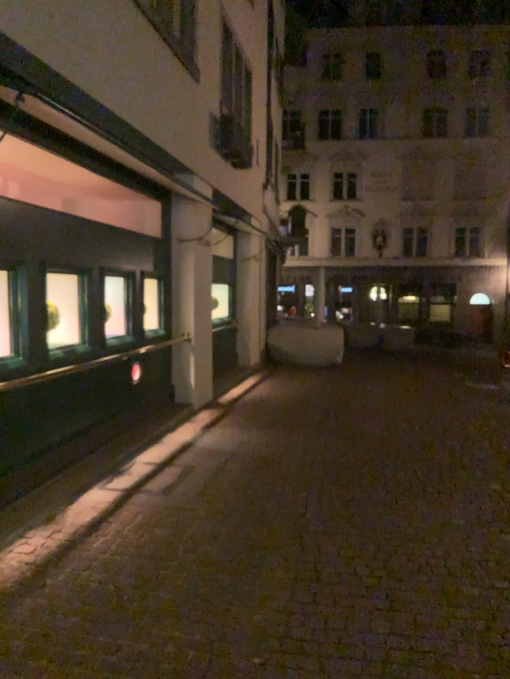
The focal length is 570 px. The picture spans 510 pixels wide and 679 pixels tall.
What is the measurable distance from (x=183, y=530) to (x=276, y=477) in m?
1.27

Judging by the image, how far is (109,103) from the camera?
4.65 meters

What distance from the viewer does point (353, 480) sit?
4840 mm

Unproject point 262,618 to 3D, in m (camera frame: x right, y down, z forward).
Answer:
(0.04, 1.41, 2.82)

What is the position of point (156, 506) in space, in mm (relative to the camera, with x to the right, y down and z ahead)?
(-693, 1247, 4078)

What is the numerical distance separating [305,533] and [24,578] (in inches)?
68.0

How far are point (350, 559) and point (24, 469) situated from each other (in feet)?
7.91

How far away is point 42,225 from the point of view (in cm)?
436

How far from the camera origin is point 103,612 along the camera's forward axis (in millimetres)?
2785

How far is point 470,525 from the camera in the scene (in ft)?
13.1

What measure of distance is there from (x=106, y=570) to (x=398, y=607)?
1.58 metres

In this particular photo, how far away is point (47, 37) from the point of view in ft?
12.5

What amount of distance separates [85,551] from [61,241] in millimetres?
2484

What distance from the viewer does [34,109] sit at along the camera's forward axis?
352 centimetres

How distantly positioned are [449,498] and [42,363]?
3353 millimetres

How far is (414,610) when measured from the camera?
2.90 meters

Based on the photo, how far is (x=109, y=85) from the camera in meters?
4.64

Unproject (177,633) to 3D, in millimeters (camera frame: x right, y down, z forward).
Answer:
(-352, 1403, 2654)
